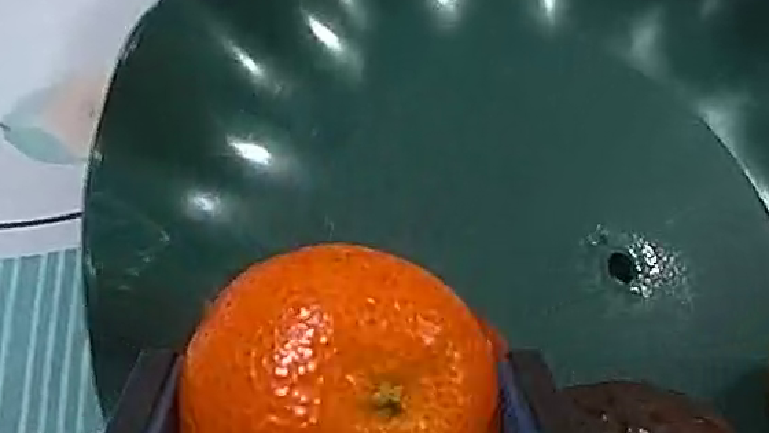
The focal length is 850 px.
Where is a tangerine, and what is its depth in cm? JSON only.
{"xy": [337, 373], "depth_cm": 10.0}
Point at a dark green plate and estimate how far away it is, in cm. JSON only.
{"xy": [489, 69], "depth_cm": 21.7}
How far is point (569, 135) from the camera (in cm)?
21.4
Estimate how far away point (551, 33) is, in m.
0.229
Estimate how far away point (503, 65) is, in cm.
21.9
